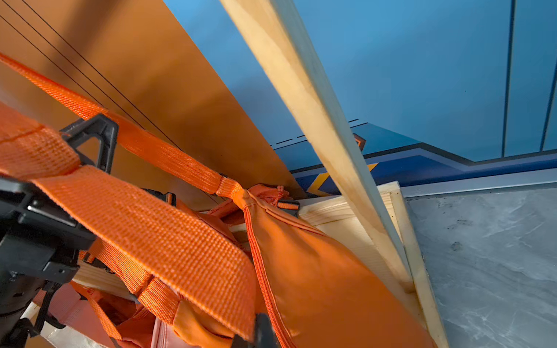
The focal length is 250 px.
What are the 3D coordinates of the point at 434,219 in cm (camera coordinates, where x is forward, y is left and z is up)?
(40.3, -23.7, -6.7)

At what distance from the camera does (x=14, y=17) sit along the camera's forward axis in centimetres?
35.9

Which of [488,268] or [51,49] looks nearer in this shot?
[488,268]

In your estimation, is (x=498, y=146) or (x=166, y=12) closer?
(x=166, y=12)

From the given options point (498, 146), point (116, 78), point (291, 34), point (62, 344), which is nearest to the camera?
point (291, 34)

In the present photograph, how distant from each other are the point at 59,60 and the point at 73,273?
0.429 meters

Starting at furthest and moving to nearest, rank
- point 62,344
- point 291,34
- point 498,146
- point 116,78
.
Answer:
point 116,78
point 498,146
point 62,344
point 291,34

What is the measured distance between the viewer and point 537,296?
0.302 metres

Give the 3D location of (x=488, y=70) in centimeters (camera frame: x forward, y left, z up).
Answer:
(31.2, -23.6, 10.9)

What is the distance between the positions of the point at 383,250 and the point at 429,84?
21.3 cm

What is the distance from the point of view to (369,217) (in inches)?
7.99

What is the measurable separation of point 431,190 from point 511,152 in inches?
4.20

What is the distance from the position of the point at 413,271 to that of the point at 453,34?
0.255m

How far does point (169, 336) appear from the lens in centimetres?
35.9

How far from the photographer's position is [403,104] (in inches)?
14.29

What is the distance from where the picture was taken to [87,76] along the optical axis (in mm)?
424

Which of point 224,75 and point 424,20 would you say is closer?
point 424,20

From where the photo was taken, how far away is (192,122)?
0.463 meters

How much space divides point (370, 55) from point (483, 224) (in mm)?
267

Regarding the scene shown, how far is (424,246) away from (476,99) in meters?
0.196

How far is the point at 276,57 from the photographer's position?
10.8 centimetres

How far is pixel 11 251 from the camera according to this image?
13.5cm

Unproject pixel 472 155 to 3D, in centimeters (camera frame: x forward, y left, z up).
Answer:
(40.6, -28.9, 2.4)
